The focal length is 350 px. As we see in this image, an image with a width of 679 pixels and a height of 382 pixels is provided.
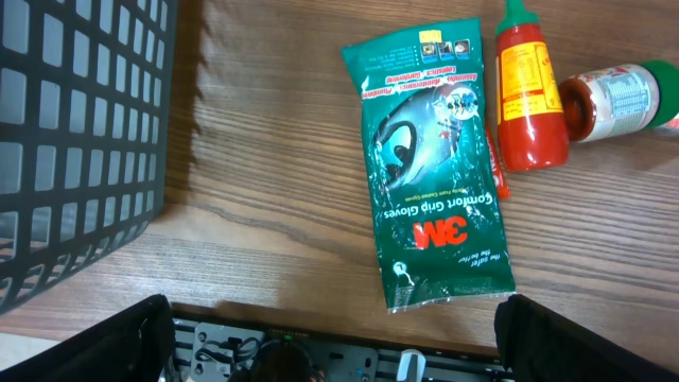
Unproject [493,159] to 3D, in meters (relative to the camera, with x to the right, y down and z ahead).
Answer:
(0.159, -0.033, 0.357)

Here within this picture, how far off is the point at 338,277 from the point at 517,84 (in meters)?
0.270

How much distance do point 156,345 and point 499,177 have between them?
14.04 inches

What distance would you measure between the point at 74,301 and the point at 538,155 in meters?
0.526

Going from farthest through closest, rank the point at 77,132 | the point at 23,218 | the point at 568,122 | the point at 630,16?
the point at 630,16 > the point at 568,122 > the point at 77,132 > the point at 23,218

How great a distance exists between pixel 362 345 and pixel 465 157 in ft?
0.746

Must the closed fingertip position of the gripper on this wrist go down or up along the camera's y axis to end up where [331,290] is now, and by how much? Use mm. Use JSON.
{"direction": "down", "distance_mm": 78}

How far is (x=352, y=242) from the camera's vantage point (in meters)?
0.387

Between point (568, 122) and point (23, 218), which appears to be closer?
point (23, 218)

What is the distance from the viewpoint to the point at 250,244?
38.8cm

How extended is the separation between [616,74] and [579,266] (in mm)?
206

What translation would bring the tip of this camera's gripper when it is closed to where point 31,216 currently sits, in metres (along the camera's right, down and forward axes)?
(-0.175, -0.019, 0.098)

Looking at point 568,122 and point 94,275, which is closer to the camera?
point 568,122

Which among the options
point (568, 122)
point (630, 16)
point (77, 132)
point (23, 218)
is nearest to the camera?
point (23, 218)

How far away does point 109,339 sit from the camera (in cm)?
7.0

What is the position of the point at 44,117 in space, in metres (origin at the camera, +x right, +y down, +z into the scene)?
(-0.168, -0.042, 0.193)

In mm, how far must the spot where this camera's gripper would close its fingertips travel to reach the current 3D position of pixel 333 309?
313

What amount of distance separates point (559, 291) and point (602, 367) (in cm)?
39.1

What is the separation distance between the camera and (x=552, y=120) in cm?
32.0

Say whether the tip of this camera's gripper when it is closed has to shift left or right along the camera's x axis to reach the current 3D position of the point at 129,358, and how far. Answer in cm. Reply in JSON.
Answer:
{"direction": "left", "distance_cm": 4.7}

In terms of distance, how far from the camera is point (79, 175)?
22.8 centimetres

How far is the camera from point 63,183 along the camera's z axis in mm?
214

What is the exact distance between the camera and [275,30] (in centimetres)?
37.4

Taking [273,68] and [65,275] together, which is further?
[273,68]

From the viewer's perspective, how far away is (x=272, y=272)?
1.279 ft

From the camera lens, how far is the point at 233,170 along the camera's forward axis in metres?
0.383

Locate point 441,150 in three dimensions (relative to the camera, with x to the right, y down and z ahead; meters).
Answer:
(0.104, -0.042, 0.354)
